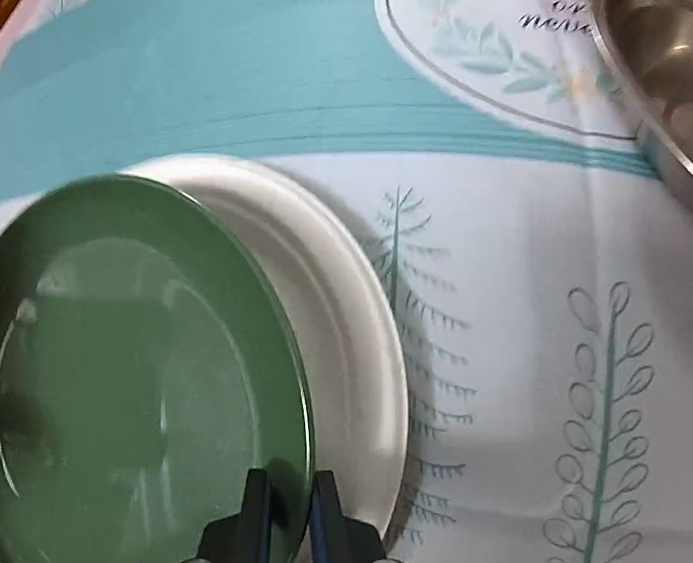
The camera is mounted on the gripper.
How far does the point at 610,401 lie from the point of view of this shot?
about 13.6 centimetres
what depth is the green plate at 132,390 at
about 13.9 centimetres
Which sits in front relative to the camera, the point at 489,92 or the point at 57,262?
the point at 57,262
What's the camera's distance to the larger white plate at 346,316?
about 14.8 centimetres
i need the depth for the point at 573,325
about 14.8 centimetres
Which lies at the greater depth: the point at 64,228 or the point at 613,485?
the point at 64,228
For this image, determine the depth of the point at 495,210.
about 16.7 centimetres
Straight-line distance, the green plate at 132,390 to the larger white plate at 346,316?
about 7.8 centimetres
